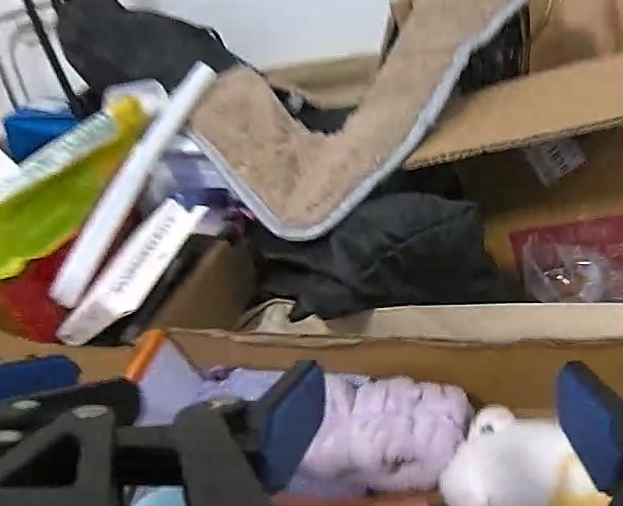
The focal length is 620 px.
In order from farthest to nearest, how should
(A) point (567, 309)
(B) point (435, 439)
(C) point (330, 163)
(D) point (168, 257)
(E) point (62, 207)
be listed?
(E) point (62, 207) > (C) point (330, 163) > (D) point (168, 257) > (A) point (567, 309) > (B) point (435, 439)

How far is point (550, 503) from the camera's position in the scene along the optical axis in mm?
258

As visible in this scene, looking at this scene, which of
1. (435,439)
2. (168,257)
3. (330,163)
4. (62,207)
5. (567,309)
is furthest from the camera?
(62,207)

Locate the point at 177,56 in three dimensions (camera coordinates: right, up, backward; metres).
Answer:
(-0.177, 0.243, -0.741)

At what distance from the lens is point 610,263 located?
16.90 inches

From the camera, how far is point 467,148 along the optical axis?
15.22 inches

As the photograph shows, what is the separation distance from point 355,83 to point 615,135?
0.48m

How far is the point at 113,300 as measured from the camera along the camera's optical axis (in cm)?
38.4

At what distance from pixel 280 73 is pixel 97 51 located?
29.0 cm

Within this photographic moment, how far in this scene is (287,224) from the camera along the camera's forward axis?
0.42m

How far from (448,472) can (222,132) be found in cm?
32.3

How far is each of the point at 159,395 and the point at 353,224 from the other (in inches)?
6.70

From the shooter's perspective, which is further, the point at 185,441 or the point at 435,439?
the point at 435,439

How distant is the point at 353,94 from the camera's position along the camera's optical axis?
32.04 inches

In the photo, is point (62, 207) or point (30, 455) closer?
point (30, 455)

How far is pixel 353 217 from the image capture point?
0.41 metres

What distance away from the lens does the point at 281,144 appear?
19.00 inches

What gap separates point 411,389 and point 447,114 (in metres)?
0.22

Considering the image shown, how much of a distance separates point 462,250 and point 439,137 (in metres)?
0.10

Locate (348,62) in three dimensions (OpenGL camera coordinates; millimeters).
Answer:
(46, 266, -834)

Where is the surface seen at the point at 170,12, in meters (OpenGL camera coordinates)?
(-0.245, 0.386, -0.942)

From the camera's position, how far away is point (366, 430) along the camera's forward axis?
1.031 feet

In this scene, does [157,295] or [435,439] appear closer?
[435,439]
